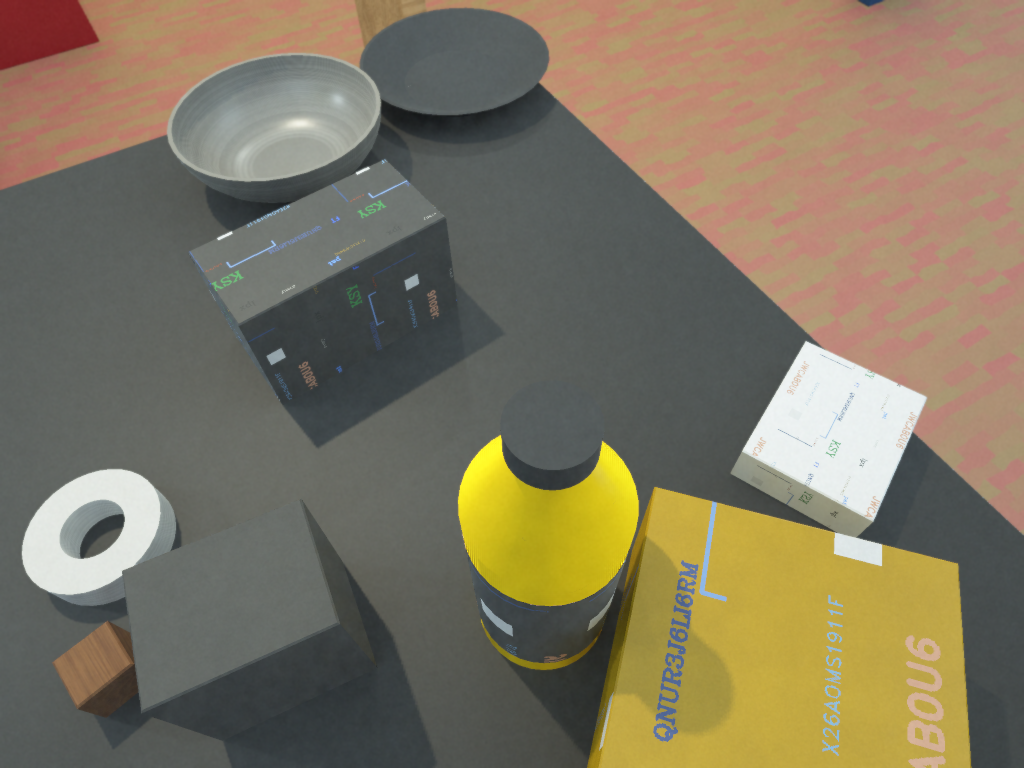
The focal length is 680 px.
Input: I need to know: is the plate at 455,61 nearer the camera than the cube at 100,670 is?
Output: no
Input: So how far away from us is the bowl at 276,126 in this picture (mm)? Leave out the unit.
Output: 553
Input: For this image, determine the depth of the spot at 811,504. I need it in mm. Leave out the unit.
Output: 355
